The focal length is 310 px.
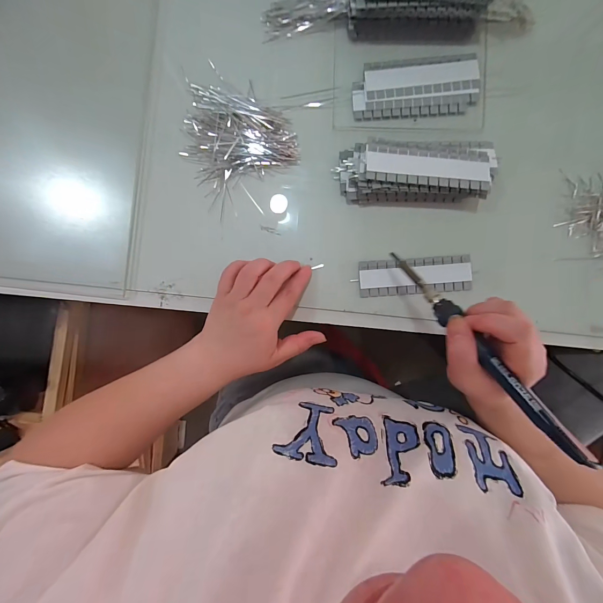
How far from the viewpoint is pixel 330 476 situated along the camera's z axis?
233 millimetres

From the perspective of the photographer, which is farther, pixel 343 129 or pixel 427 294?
pixel 343 129

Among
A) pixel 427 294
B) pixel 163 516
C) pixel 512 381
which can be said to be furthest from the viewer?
pixel 427 294

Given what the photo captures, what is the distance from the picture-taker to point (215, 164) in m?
0.345

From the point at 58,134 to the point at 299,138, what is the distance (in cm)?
37.4

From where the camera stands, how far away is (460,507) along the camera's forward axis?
22.7 cm

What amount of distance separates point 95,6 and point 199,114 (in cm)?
23.7

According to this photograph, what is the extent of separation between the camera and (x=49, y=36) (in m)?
0.387

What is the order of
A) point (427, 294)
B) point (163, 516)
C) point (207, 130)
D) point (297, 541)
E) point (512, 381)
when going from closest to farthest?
point (297, 541) < point (163, 516) < point (512, 381) < point (427, 294) < point (207, 130)

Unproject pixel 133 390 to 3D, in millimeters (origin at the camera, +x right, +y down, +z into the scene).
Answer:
(-172, 92, 317)

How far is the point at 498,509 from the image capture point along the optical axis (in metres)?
0.229

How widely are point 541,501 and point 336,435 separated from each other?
6.20 inches

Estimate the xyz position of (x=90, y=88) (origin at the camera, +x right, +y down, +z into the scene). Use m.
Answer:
(-0.300, -0.303, 0.439)

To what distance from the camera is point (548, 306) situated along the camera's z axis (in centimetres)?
37.0

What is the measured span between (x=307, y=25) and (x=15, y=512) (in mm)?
527

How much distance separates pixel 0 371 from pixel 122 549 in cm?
50.1

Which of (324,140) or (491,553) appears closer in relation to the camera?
(491,553)

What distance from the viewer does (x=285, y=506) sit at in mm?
217

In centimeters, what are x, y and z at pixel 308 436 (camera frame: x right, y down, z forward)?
(0.6, 11.5, 26.3)

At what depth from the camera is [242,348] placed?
31.4 centimetres

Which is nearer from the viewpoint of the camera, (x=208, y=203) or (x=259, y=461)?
(x=259, y=461)

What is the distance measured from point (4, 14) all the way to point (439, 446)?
65.5 cm

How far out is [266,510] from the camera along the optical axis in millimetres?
215
